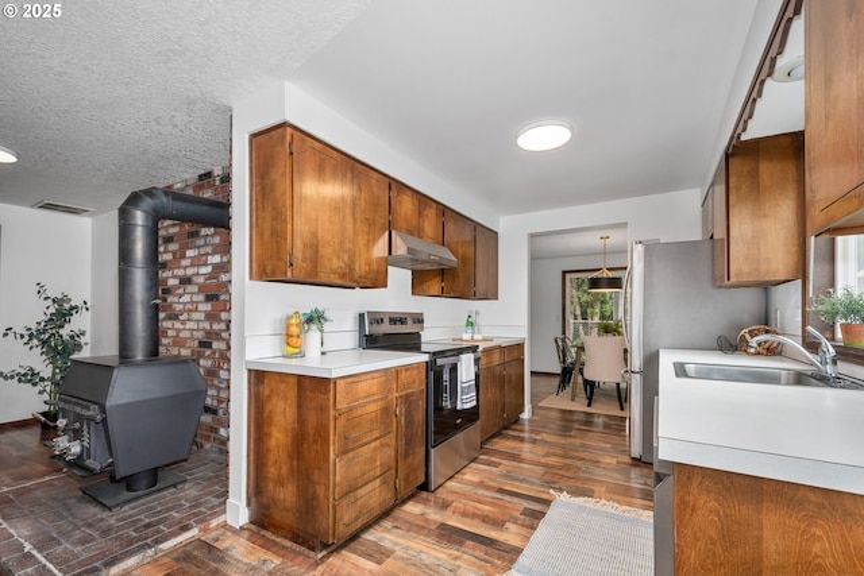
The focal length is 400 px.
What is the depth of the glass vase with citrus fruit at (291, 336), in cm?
235.0
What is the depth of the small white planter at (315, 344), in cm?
241.3
